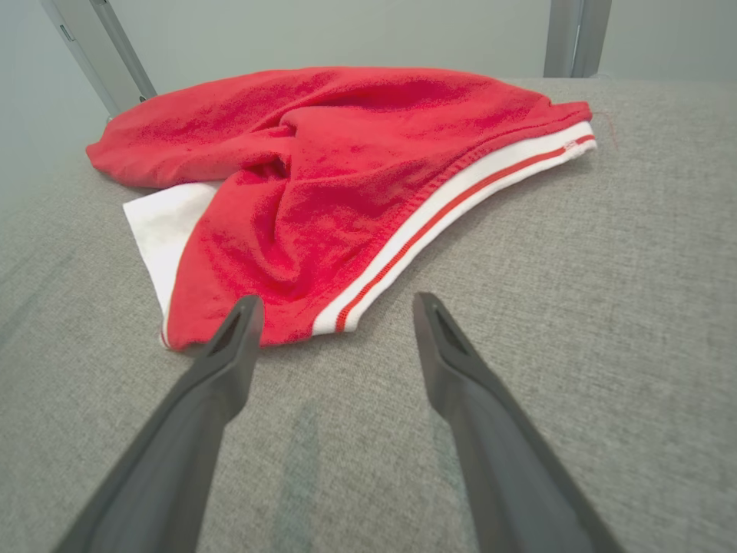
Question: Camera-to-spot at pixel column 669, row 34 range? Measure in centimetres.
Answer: 49.7 cm

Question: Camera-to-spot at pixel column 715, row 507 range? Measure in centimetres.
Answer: 9.9 cm

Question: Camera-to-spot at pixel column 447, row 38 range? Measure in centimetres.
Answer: 59.6 cm

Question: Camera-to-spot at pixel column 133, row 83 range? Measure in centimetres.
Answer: 93.4 cm

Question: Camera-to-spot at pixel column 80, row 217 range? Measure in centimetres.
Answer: 27.1 cm

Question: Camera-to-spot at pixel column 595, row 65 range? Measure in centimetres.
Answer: 55.8 cm

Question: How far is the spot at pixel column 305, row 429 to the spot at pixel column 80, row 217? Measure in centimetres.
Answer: 26.7 cm

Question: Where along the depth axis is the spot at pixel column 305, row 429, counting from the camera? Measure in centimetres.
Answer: 12.9 cm

